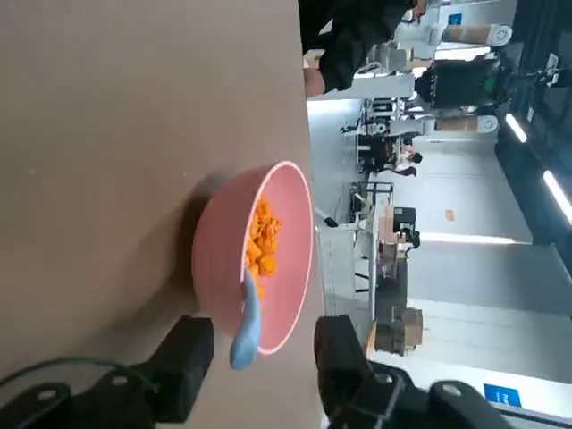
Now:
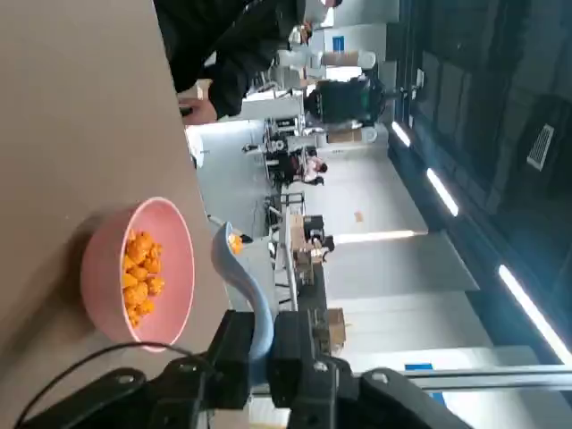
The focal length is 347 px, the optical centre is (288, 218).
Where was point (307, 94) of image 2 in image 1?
[418, 75]
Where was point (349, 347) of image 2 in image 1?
[423, 352]
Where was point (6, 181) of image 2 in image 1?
[126, 117]
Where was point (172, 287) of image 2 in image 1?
[285, 273]
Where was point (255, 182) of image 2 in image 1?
[343, 166]
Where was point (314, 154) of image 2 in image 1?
[409, 143]
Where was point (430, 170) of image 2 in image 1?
[548, 172]
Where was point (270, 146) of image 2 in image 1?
[370, 128]
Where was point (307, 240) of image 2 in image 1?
[395, 233]
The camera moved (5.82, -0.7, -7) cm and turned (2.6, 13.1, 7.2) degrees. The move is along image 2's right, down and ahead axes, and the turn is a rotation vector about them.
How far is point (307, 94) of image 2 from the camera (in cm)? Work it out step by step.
In image 1: (418, 75)
Lens distortion: small
With the camera's turn undone = (418, 75) rotated by (-2.6, -13.1, -7.2) degrees = (316, 90)
Parallax in x = 316 - 307 = 9 px, too small to triangulate
Depth by eye: about 204.9 cm
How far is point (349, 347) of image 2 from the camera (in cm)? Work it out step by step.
In image 1: (423, 352)
Lens distortion: small
With the camera's turn undone = (423, 352) rotated by (-2.6, -13.1, -7.2) degrees = (355, 349)
Parallax in x = 355 - 349 = 6 px, too small to triangulate
Depth by eye: about 471.3 cm
